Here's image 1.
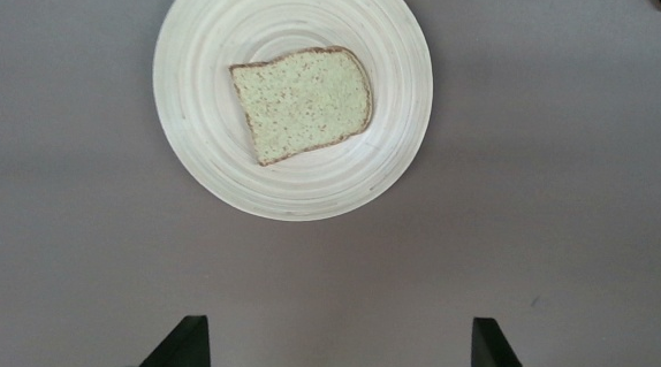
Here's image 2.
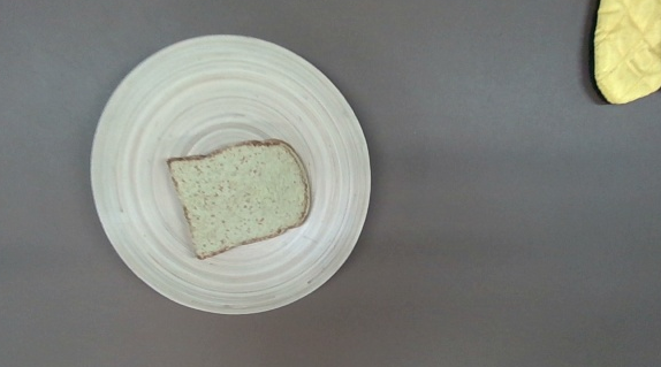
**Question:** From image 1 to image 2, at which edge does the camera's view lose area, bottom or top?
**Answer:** bottom

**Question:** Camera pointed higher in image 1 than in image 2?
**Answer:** no

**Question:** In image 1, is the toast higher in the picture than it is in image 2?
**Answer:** yes

